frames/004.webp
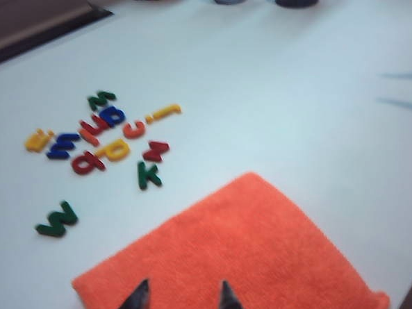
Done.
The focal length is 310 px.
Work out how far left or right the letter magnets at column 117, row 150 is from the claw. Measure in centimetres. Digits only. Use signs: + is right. -9.3
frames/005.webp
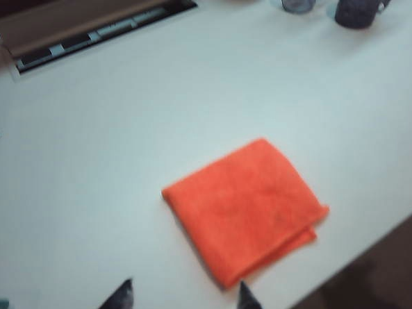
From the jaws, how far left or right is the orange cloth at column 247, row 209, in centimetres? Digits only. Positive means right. +4.6
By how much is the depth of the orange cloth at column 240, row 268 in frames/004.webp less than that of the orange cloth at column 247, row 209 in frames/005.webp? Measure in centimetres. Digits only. 16.5
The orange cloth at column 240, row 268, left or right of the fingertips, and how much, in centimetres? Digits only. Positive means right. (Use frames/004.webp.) +2.5
